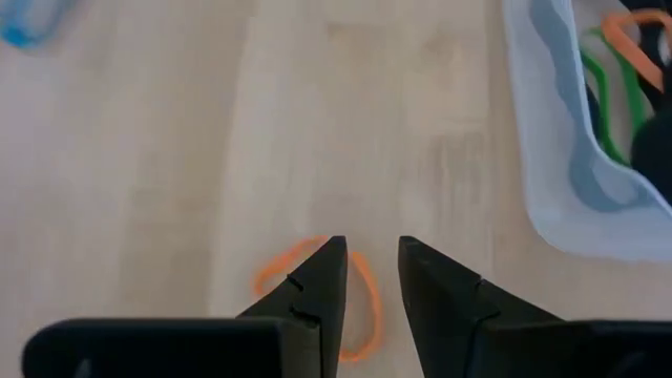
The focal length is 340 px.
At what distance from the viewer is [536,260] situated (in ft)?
0.55

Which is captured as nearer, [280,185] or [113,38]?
[280,185]

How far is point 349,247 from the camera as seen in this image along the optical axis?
17.0 centimetres

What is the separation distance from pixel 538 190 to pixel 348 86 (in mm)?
115

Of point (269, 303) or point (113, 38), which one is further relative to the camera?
point (113, 38)

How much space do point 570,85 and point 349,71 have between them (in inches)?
4.85

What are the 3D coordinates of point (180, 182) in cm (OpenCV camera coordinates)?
(-8.2, -0.5, 17.7)

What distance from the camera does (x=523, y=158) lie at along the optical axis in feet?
0.59

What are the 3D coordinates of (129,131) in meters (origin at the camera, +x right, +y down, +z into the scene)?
(-0.113, -0.032, 0.183)

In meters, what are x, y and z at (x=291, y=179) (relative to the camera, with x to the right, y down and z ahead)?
(-0.024, -0.006, 0.177)

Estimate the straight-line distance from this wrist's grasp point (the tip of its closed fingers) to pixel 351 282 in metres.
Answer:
0.06

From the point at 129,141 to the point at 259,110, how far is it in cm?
7.2

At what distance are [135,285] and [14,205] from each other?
79 millimetres

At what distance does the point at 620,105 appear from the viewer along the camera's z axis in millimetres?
181

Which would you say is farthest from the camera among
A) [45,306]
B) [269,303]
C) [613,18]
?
[613,18]

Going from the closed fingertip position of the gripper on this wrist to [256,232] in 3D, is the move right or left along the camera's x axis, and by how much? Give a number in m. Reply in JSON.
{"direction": "left", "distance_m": 0.051}

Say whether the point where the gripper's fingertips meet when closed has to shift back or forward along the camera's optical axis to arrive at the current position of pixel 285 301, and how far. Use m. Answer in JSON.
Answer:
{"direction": "back", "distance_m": 0.045}

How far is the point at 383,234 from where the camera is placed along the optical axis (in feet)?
0.56

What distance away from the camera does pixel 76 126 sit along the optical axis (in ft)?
0.60

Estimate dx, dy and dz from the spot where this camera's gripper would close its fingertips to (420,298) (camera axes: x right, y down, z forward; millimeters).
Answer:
(10, 8, -25)

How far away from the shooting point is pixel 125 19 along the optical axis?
0.20 m

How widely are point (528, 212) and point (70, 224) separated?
23.4cm

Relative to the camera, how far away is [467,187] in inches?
6.96

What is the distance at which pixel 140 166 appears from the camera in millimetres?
179

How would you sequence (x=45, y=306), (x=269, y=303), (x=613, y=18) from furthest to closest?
(x=613, y=18), (x=45, y=306), (x=269, y=303)

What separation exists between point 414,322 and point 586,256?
0.13m
